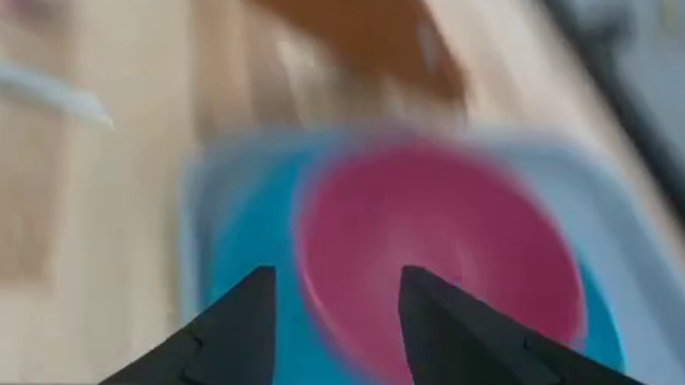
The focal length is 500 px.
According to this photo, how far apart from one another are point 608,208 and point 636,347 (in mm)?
113

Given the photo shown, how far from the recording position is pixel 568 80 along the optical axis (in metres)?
0.536

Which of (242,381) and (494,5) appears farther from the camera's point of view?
(494,5)

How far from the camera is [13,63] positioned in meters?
0.340

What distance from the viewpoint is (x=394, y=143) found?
290 mm

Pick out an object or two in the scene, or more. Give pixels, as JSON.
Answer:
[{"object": "bowl", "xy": [434, 267]}]

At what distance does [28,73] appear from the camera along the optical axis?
339mm

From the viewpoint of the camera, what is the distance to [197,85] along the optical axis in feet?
1.258

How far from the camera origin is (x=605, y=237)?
42.0 centimetres

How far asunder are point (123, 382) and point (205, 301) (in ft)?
0.747

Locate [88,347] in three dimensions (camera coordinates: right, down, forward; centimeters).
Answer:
(-13.6, 8.3, 25.3)

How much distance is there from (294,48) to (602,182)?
0.282 metres

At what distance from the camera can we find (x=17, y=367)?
23.6 centimetres

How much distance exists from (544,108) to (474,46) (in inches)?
3.68

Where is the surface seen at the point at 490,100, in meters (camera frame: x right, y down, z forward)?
(0.135, -0.085, 0.479)

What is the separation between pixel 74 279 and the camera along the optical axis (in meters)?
0.270

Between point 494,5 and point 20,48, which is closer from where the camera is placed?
point 20,48

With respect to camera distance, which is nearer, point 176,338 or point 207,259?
point 176,338
